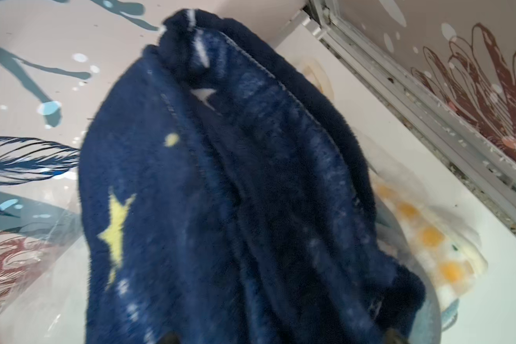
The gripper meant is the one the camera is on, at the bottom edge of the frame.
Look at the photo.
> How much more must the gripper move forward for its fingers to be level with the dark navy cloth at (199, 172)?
Around 96mm
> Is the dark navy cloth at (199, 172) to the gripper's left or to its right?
Left
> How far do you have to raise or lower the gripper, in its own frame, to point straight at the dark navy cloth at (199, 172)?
Up 23mm
